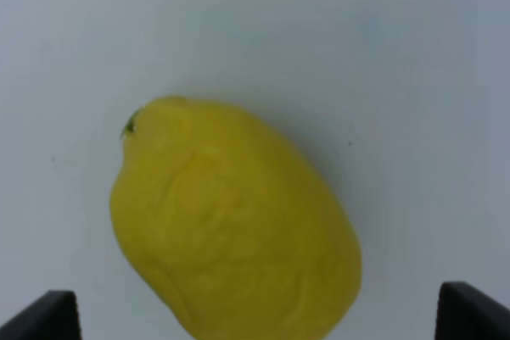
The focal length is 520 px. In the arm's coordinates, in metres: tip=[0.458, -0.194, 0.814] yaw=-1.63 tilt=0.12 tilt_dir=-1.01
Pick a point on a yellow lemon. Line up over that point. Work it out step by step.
Yellow lemon: pixel (232, 232)
Where the gripper would land: (239, 259)
Offset right in the picture ≈ -0.001 m
Offset up in the picture ≈ 0.007 m
Picture right, in the arm's axes = (cos(yaw), sin(yaw)) = (cos(-1.63), sin(-1.63)) = (-0.059, -0.998)
Picture up, in the arm's axes = (-sin(yaw), cos(yaw)) = (0.998, -0.059)
Move = offset right * picture right + offset up * picture up = -0.001 * (-0.059, -0.998) + 0.007 * (0.998, -0.059) = (0.007, 0.001) m
Target = tip + move = (0.458, -0.194) + (0.007, 0.001) = (0.465, -0.193) m
Distance to move = sqrt(0.007^2 + 0.001^2) = 0.007 m
Lined up before moving (within 0.02 m)? 0.007 < 0.02, so yes
